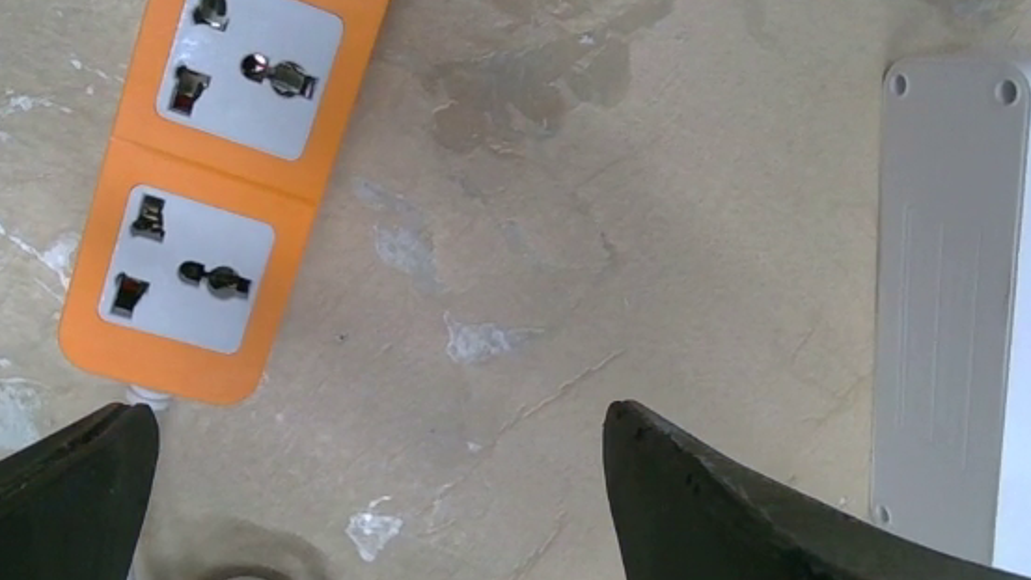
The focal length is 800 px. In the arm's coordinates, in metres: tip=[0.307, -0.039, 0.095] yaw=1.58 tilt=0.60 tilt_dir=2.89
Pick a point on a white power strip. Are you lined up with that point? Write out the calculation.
White power strip: pixel (1007, 127)
Spot straight below the gripper: (339, 302)
Gap right in the picture ≈ 0.161 m
Gap up in the picture ≈ 0.052 m
Picture right, in the arm's axes = (cos(yaw), sin(yaw)) = (cos(1.58), sin(1.58)) = (-0.009, 1.000)
Picture up, in the arm's axes = (-sin(yaw), cos(yaw)) = (-1.000, -0.009)
Move = gap right * picture right + gap up * picture up = 0.161 * (-0.009, 1.000) + 0.052 * (-1.000, -0.009) = (-0.053, 0.161) m
Target = tip + move = (0.307, -0.039) + (-0.053, 0.161) = (0.254, 0.122) m
Distance to move = sqrt((-0.053)^2 + 0.161^2) = 0.169 m
Lined up (within 0.02 m)? 0.169 >= 0.02, so no
